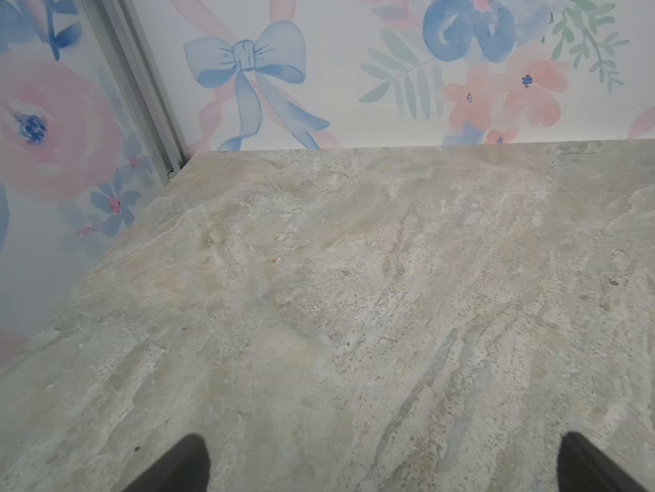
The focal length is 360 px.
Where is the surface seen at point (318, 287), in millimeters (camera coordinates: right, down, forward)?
(-5, 29, 277)

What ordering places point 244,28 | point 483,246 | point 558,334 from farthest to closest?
point 244,28
point 483,246
point 558,334

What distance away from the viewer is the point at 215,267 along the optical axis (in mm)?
311

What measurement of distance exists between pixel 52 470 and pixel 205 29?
1.314 feet

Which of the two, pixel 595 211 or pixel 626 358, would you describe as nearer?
pixel 626 358

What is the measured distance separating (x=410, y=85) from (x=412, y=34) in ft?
0.168

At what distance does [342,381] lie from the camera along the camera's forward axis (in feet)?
0.704

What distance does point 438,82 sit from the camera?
0.411m

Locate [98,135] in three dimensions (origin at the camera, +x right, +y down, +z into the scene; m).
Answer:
(-0.236, -0.110, 0.425)

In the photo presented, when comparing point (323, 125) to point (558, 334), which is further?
point (323, 125)

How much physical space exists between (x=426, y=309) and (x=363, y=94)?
0.947 ft

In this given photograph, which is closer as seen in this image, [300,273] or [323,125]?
[300,273]

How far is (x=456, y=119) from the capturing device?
1.409ft

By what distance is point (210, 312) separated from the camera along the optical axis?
27.4 cm

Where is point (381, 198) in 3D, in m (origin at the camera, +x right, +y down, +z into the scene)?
(0.055, -0.044, 0.353)

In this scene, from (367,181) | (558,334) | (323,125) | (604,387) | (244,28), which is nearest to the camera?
(604,387)

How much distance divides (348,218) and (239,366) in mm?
156

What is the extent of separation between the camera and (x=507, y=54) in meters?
0.380

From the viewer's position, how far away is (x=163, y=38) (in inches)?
17.47

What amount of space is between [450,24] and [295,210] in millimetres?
255

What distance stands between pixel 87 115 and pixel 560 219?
47.3 centimetres

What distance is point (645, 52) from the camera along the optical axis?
350mm

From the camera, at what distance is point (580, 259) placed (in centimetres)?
25.2
